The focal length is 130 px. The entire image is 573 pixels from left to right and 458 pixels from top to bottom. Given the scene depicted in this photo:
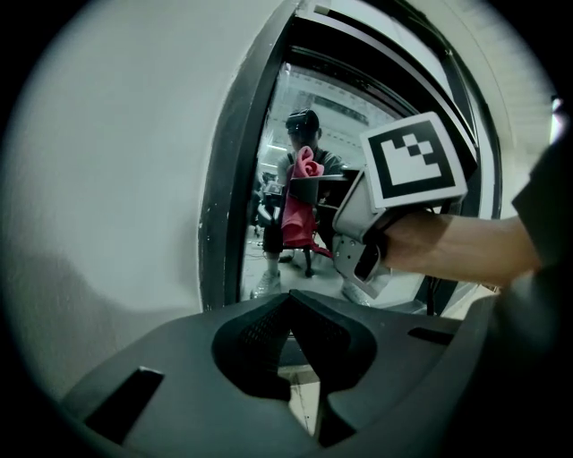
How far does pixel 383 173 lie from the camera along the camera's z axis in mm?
79

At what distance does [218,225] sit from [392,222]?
6.72 inches

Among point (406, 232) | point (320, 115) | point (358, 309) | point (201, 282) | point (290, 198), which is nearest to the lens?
point (358, 309)

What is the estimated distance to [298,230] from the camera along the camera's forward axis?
19.9 centimetres

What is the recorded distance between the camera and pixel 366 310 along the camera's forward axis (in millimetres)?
61

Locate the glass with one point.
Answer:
[313,108]

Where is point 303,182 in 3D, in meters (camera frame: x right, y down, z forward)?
(0.019, -0.057, 0.165)

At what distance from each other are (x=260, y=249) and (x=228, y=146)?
4.024ft

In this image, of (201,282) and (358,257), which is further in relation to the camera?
(201,282)

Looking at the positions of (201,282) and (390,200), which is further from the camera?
(201,282)

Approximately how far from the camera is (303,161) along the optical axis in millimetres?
188

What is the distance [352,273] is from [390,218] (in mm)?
66

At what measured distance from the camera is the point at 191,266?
14.2 centimetres

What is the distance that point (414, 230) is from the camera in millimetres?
87

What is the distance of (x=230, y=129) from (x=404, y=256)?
212mm

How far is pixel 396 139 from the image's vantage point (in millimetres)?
70

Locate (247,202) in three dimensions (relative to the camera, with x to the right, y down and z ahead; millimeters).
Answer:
(-74, -45, 234)

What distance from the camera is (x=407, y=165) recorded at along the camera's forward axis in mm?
68
